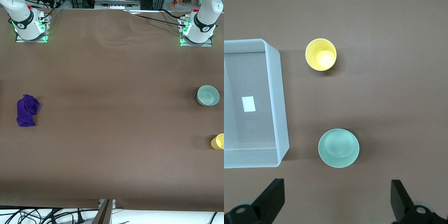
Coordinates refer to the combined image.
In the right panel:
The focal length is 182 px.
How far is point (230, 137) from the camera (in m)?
0.569
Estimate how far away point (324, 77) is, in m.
0.534
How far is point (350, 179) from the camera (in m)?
0.595
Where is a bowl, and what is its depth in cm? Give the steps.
Position in the image: (338, 148)
Edges: (318, 148), (359, 148)
Size in the image = 359 − 318 = 41 px
True size ≈ 12.4 cm
Depth = focal length × true size ÷ size in the image = 182 × 12.4 ÷ 41 = 55.0 cm
